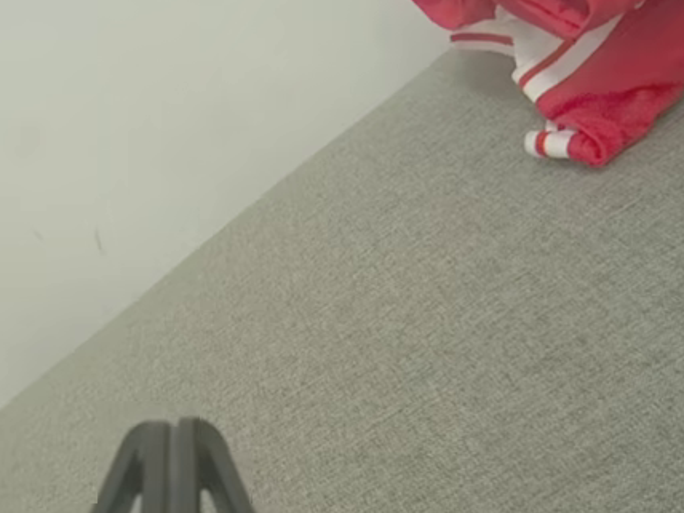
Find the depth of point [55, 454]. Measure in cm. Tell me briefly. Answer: About 38.7 cm from the camera.
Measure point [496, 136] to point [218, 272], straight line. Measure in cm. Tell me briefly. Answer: Roughly 17.0 cm.
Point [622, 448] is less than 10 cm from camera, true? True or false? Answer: false
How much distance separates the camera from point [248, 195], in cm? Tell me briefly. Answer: 63.6 cm, roughly.
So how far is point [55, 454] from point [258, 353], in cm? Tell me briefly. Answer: 13.6 cm
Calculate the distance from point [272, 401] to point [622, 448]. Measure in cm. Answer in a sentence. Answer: That's roughly 13.8 cm.
